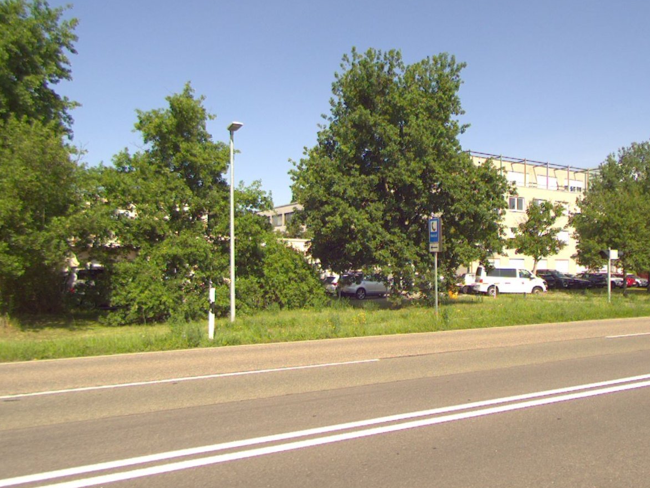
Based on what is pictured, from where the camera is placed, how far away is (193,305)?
59.1 feet

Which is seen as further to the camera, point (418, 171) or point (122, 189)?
point (418, 171)

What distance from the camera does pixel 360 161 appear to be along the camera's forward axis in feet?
76.0

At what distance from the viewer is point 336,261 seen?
909 inches

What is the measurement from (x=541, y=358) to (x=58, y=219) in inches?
541

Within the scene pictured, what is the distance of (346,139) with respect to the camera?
22605 mm

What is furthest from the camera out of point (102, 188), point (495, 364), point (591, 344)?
point (102, 188)

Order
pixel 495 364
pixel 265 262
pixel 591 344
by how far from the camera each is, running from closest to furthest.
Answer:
pixel 495 364, pixel 591 344, pixel 265 262

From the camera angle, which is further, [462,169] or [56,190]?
[462,169]

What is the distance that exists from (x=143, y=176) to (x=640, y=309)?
61.1 feet

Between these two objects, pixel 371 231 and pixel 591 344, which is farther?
pixel 371 231

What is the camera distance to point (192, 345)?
1040 cm

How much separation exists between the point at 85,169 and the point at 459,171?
14.7 metres

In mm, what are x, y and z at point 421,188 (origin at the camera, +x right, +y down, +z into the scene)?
(3725, -2060, 21109)

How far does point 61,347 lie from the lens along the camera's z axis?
9.66 m

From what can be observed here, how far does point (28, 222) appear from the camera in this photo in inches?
664

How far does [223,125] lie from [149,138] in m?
9.79

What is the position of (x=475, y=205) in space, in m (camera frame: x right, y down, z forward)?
(5.94, -1.45, 21.47)

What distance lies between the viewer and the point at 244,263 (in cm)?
2152

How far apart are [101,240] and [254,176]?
6.41 m

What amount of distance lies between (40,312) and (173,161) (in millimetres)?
7253

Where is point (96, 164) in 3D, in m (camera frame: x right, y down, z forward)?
(-8.98, -2.97, 21.86)

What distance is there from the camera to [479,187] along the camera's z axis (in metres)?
21.4
